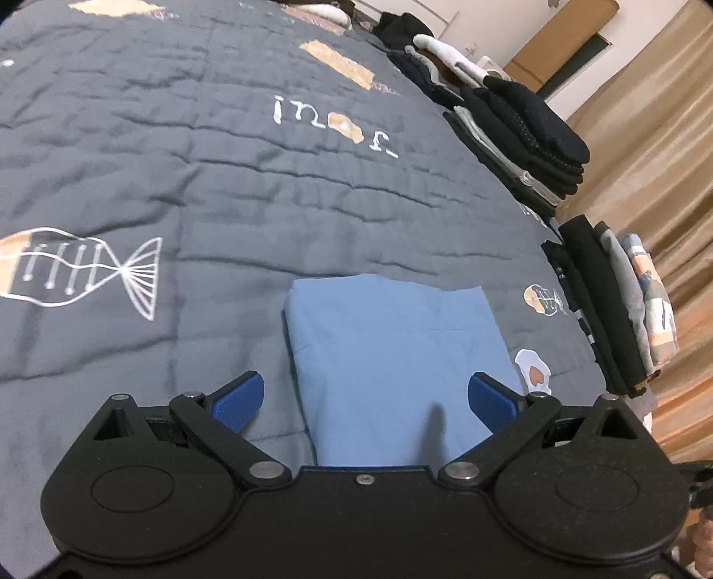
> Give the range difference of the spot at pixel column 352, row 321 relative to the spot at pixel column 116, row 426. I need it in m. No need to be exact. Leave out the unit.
0.11
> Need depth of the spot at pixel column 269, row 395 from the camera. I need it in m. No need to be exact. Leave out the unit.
0.16
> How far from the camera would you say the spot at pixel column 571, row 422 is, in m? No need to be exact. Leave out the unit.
0.08
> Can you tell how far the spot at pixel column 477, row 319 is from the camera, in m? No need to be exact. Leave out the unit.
0.25
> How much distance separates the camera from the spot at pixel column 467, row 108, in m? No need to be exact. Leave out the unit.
0.76
